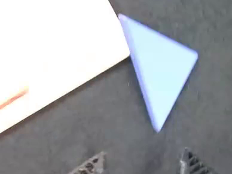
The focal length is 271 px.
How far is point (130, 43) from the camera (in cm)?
14.9
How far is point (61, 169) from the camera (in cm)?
17.5
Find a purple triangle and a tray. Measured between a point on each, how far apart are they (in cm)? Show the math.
Purple triangle: pixel (159, 75), depth: about 15.4 cm
Tray: pixel (63, 64), depth: about 15.0 cm
Offset in the image plane: about 5.4 cm
Depth offset = 15.4 - 15.0 = 0.4 cm
Straight-line distance = sqrt(offset in the image plane^2 + depth offset^2) = sqrt(5.4^2 + 0.4^2) = 5.4 cm
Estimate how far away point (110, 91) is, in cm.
15.9
